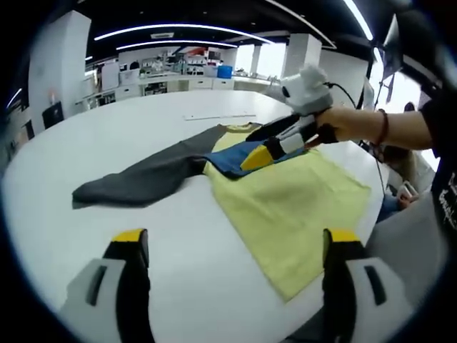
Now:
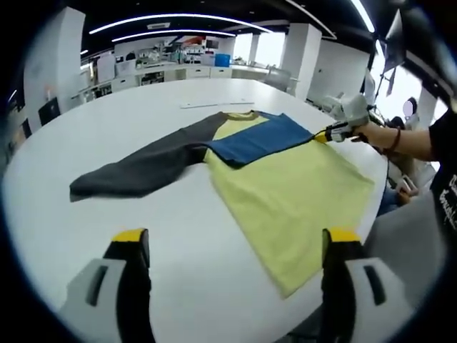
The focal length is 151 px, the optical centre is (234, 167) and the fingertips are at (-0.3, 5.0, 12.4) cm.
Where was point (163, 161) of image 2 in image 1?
[164, 173]
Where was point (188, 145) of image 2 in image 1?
[188, 157]
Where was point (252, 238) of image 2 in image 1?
[251, 246]
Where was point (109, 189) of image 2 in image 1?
[111, 198]
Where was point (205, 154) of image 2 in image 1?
[204, 166]
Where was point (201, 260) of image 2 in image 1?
[201, 267]
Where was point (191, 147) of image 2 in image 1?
[191, 159]
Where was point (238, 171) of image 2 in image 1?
[236, 182]
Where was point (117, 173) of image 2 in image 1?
[119, 183]
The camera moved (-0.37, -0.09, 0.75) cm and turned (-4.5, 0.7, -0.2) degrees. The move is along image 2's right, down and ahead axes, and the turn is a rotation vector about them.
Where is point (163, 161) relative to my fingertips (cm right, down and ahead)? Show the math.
Match in image 1: (164, 173)
Lens distortion: small
With the camera's turn undone = (164, 173) rotated by (4.5, -0.7, 0.2) degrees = (162, 161)
Disparity in x = 162 - 163 = -1 px, too small to triangulate
Depth by eye ~ 24.6 cm
Right of the camera ~ -12.6 cm
Down from the camera ~ -1.0 cm
Offset = (right, down, depth) - fingertips = (-12.6, -1.0, 24.6) - (-0.3, 5.0, 12.4) = (-12.3, -6.0, 12.2) cm
Between the fingers? no
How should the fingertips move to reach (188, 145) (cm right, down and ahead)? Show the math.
Match in image 1: (188, 157)
Lens distortion: small
With the camera's turn undone = (188, 157) rotated by (4.5, -0.7, 0.2) degrees = (186, 145)
Disparity in x = 186 - 188 = -2 px, too small to triangulate
Depth by eye ~ 28.7 cm
Right of the camera ~ -9.2 cm
Down from the camera ~ -4.4 cm
Offset = (right, down, depth) - fingertips = (-9.2, -4.4, 28.7) - (-0.3, 5.0, 12.4) = (-8.9, -9.4, 16.3) cm
Between the fingers? no
